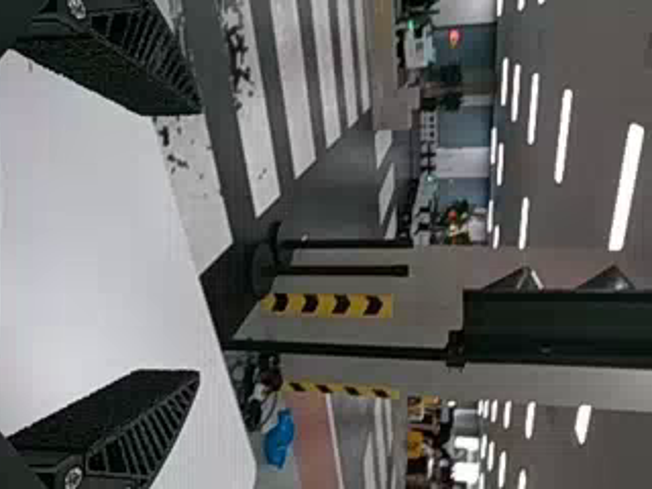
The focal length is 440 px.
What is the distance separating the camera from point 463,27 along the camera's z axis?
12980mm

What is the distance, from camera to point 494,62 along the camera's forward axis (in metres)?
13.030

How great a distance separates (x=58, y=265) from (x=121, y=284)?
0.085m

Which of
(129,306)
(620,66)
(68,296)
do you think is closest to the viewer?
(68,296)

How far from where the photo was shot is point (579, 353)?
1529 millimetres

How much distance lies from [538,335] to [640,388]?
1292 millimetres

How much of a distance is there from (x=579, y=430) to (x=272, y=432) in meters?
3.967

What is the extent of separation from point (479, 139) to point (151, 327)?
14.613 metres

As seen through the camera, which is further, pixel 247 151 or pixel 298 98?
pixel 298 98

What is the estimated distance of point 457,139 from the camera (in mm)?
13963

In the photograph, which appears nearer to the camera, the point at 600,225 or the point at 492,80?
the point at 600,225

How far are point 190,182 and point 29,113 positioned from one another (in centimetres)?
163.6

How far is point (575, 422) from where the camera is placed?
5002 mm

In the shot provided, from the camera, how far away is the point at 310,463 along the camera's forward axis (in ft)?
12.084

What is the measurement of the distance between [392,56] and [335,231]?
3730 mm

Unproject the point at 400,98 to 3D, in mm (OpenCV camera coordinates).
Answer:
(1133, -2201, 6569)

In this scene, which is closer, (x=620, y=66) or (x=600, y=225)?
(x=620, y=66)

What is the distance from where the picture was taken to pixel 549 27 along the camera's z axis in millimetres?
6524

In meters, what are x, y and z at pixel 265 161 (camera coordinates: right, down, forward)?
(-0.361, -0.509, 2.765)

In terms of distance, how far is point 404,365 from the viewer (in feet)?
8.728

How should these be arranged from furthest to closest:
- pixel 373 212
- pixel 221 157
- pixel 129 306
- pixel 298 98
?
pixel 373 212, pixel 298 98, pixel 221 157, pixel 129 306

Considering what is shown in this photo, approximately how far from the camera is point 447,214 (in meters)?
10.935

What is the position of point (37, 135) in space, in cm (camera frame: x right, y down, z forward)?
(-25.8, -9.8, 42.0)
